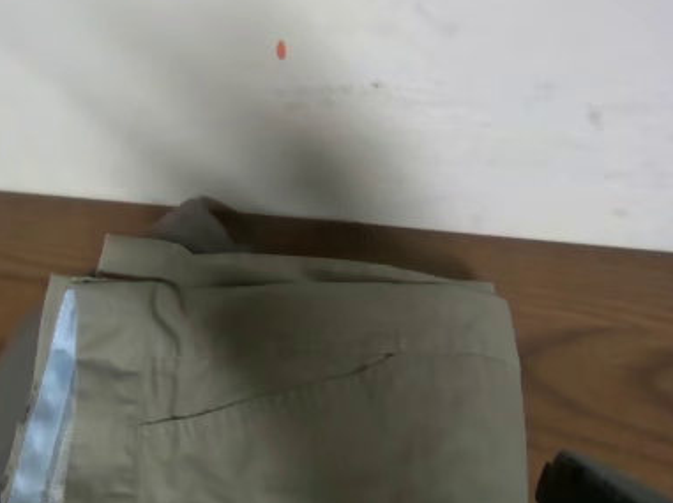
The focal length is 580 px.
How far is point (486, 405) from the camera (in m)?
0.31
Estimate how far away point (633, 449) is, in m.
0.37
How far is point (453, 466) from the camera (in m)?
0.29
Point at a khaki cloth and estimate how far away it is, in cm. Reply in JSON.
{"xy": [294, 452], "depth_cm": 30.4}
